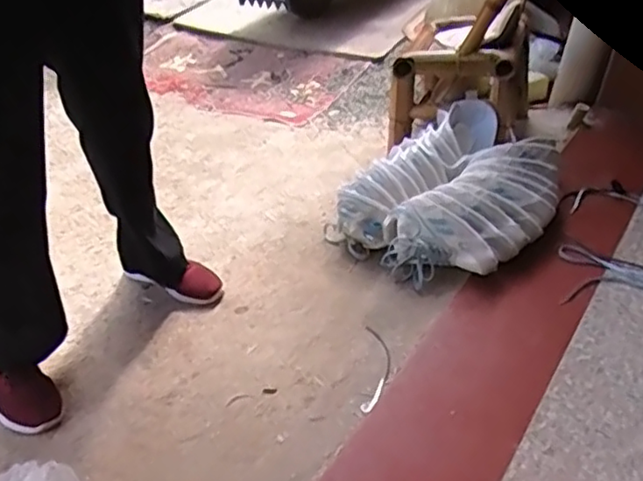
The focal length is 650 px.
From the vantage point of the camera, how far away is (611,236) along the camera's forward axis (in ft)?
4.361

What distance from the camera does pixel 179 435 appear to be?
3.429ft

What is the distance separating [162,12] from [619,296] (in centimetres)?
181.2

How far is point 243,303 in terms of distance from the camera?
127.0cm

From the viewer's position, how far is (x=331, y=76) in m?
2.050

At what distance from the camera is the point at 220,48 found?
2223mm

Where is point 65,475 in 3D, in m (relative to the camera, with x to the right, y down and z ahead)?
(-0.328, 0.301, 0.835)

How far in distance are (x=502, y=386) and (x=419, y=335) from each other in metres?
0.178

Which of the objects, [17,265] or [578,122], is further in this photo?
[578,122]

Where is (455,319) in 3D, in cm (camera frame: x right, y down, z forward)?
(23.6, 14.0, 115.3)

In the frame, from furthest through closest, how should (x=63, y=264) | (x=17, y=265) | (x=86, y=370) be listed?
(x=63, y=264), (x=86, y=370), (x=17, y=265)

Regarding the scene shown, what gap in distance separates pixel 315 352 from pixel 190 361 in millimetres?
226

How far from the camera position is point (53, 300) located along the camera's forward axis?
1.073 metres

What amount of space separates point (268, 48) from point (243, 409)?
145.2 cm

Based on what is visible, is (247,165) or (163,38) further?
(163,38)

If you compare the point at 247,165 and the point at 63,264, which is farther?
the point at 247,165

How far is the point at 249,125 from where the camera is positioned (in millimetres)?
1855

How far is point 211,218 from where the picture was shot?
4.993 ft

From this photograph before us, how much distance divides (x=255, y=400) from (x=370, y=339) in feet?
0.754

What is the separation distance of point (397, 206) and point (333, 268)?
0.182 metres

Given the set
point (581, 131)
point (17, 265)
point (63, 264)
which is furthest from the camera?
point (581, 131)

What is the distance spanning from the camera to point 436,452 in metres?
0.956

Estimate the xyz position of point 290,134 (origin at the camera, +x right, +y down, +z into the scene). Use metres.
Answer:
(-0.085, -0.292, 1.789)
